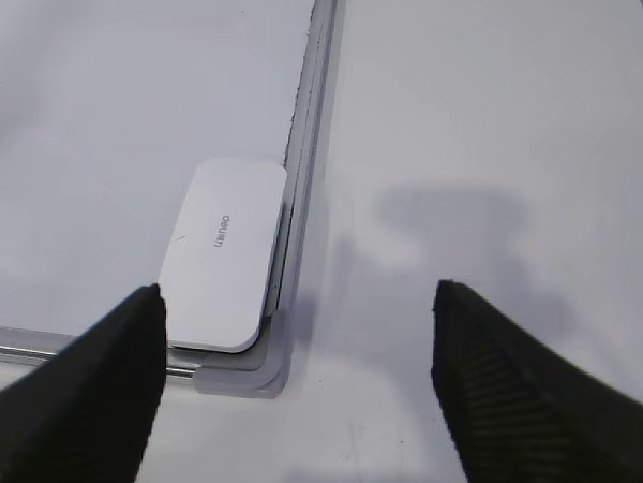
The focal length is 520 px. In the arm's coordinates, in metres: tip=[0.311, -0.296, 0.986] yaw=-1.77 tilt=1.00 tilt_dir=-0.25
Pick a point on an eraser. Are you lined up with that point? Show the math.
Eraser: pixel (226, 251)
Spot straight below the gripper: (262, 447)
Offset right in the picture ≈ -0.024 m
Offset up in the picture ≈ 0.098 m
Picture right, in the arm's axes = (cos(yaw), sin(yaw)) = (cos(-1.77), sin(-1.77)) = (-0.198, -0.980)
Picture up, in the arm's axes = (-sin(yaw), cos(yaw)) = (0.980, -0.198)
Move = offset right · picture right + offset up · picture up = -0.024 · (-0.198, -0.980) + 0.098 · (0.980, -0.198) = (0.101, 0.004) m
Target = tip + move = (0.311, -0.296) + (0.101, 0.004) = (0.412, -0.292) m
Distance to move = √(0.101² + 0.004²) = 0.101 m
Lined up (within 0.02 m)? 0.101 ≥ 0.02, so no
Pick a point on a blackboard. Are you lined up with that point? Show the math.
Blackboard: pixel (119, 97)
Spot straight below the gripper: (262, 447)
Offset right in the picture ≈ -0.120 m
Offset up in the picture ≈ 0.263 m
Picture right, in the arm's axes = (cos(yaw), sin(yaw)) = (cos(-1.77), sin(-1.77)) = (-0.198, -0.980)
Picture up, in the arm's axes = (-sin(yaw), cos(yaw)) = (0.980, -0.198)
Move = offset right · picture right + offset up · picture up = -0.120 · (-0.198, -0.980) + 0.263 · (0.980, -0.198) = (0.282, 0.066) m
Target = tip + move = (0.311, -0.296) + (0.282, 0.066) = (0.593, -0.230) m
Distance to move = √(0.282² + 0.066²) = 0.290 m
Lined up (within 0.02 m)? 0.290 ≥ 0.02, so no
